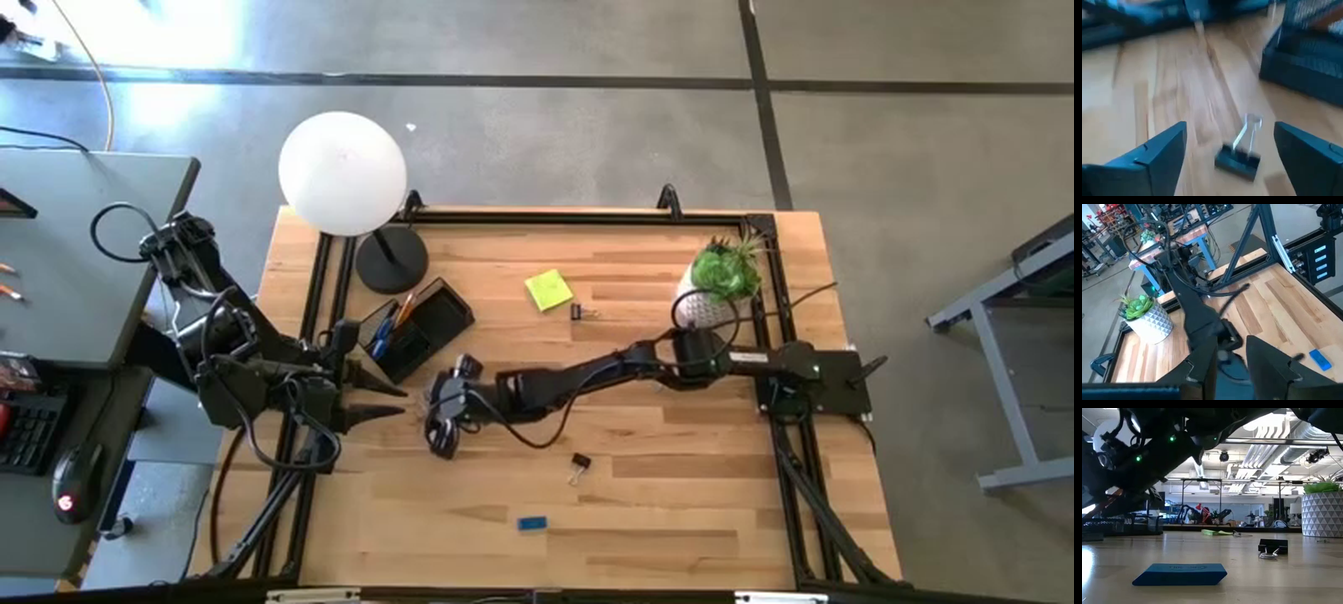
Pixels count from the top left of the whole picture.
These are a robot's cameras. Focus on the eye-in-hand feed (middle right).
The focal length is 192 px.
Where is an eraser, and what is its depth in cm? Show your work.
Position in the image: (1319, 360)
Edge pixels: (1311, 350), (1328, 368)
Size in the image = √((1328 − 1311)² + (368 − 350)²) = 25 px
Actual size ≈ 5.2 cm
Depth = focal length × actual size ÷ size in the image = 192 × 5.2 ÷ 25 = 39.9 cm
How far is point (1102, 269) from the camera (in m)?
5.573
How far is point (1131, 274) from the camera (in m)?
4.403
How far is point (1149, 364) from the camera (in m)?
0.644
